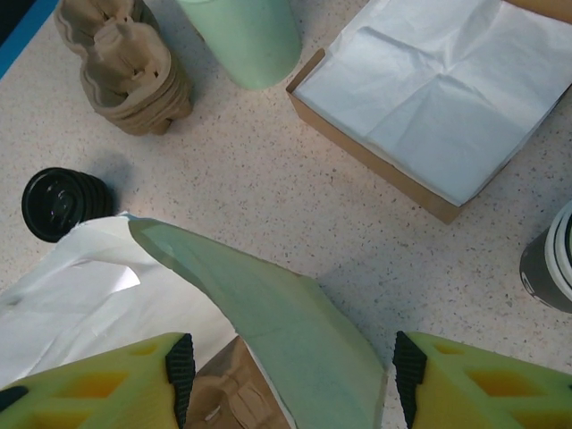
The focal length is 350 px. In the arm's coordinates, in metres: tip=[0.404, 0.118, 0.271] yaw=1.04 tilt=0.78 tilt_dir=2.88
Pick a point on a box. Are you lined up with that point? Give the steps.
Box: at (396, 176)
Where the gripper would land if it went straight down: (360, 327)
Gap right in the image ≈ 0.045 m
Gap up in the image ≈ 0.135 m
Image right, in the arm's axes = (cos(yaw), sin(yaw)) = (cos(1.04), sin(1.04)) = (0.506, 0.862)
Image up, in the arm's axes = (-sin(yaw), cos(yaw)) = (-0.862, 0.506)
Move = gap right × image right + gap up × image up = 0.045 × (0.506, 0.862) + 0.135 × (-0.862, 0.506) = (-0.094, 0.107) m
Goal = tip + move = (0.404, 0.118) + (-0.094, 0.107) = (0.310, 0.225) m
Length of the move = √((-0.094)² + 0.107²) = 0.142 m
Lined up (within 0.02 m)? 0.142 ≥ 0.02, so no
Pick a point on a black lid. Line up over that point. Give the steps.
Black lid: at (54, 197)
Where the gripper would land if it went straight down: (360, 327)
Gap right in the image ≈ -0.358 m
Gap up in the image ≈ 0.154 m
Image right, in the arm's axes = (cos(yaw), sin(yaw)) = (cos(1.04), sin(1.04)) = (0.506, 0.862)
Image up, in the arm's axes = (-sin(yaw), cos(yaw)) = (-0.862, 0.506)
Move = gap right × image right + gap up × image up = -0.358 × (0.506, 0.862) + 0.154 × (-0.862, 0.506) = (-0.314, -0.231) m
Goal = tip + move = (0.404, 0.118) + (-0.314, -0.231) = (0.090, -0.113) m
Length of the move = √((-0.314)² + (-0.231)²) = 0.390 m
Lined up already (within 0.02 m)? 0.390 ≥ 0.02, so no
